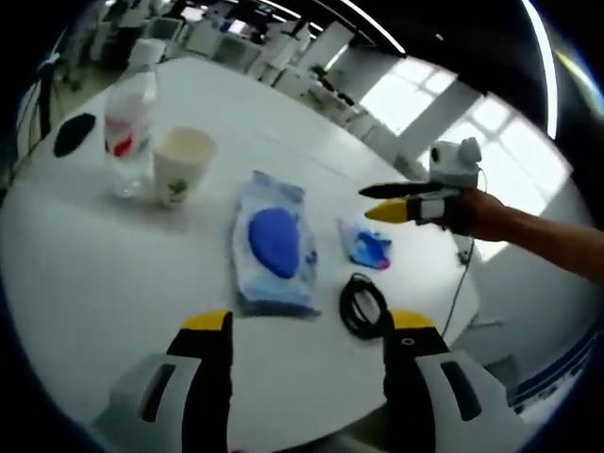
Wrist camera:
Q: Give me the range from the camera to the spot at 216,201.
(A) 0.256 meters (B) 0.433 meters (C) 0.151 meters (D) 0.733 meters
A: (A) 0.256 meters
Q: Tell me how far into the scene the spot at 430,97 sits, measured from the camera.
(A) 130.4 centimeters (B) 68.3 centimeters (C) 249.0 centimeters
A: (C) 249.0 centimeters
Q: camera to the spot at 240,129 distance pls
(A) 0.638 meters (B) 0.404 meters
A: (B) 0.404 meters
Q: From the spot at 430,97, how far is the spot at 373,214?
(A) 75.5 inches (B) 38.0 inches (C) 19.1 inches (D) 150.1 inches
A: (D) 150.1 inches
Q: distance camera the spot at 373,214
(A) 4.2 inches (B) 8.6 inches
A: (B) 8.6 inches
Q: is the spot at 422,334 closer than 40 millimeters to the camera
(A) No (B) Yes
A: (A) No
